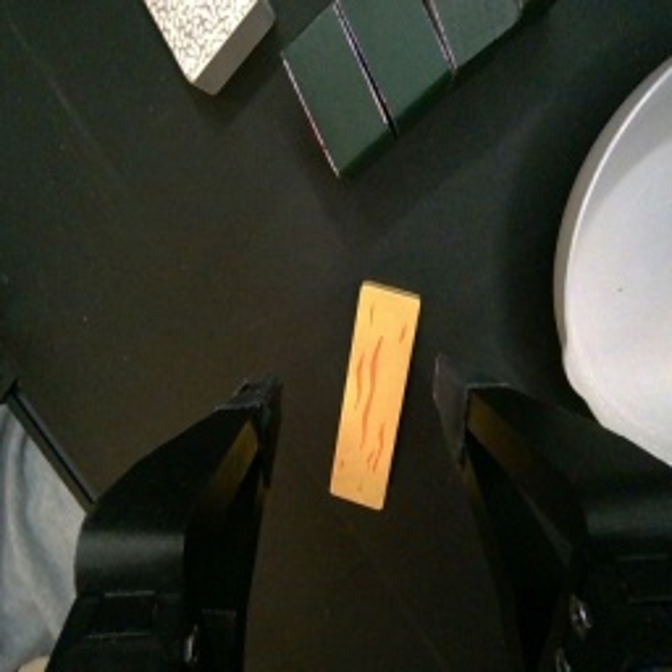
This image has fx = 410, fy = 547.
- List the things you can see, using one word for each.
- gripper, blocks, dish, table, fabric
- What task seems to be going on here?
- The gripper seems to be about to pick up a small block.
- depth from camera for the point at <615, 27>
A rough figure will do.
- 16 centimetres
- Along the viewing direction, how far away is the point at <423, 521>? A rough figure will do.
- 20 centimetres
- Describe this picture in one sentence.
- A black two-fingered gripper is positioned over a yellowish-tan block with reddish wavy marks on a dark surface, with dark green pieces, a silvery patterned block and a pale round dish nearby.
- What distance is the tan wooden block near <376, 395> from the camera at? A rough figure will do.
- 18 centimetres
